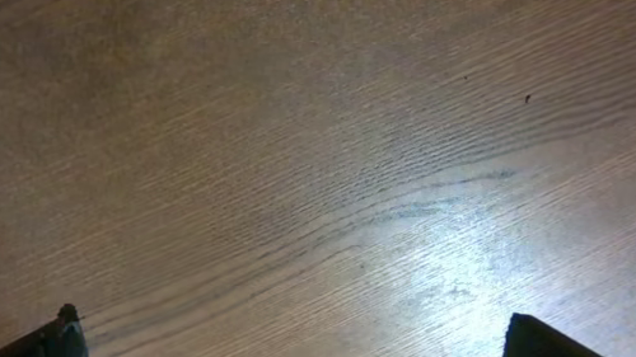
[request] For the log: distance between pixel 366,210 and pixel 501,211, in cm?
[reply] Approximately 8.4 cm.
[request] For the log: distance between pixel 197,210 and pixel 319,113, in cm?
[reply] Approximately 7.8 cm.
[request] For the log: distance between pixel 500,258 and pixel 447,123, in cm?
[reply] Approximately 9.3 cm.
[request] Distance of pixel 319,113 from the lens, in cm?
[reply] Around 20.9 cm.
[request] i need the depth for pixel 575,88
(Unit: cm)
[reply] I'd say 24.2 cm.
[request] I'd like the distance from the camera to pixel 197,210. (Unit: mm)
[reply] Estimated at 204 mm.
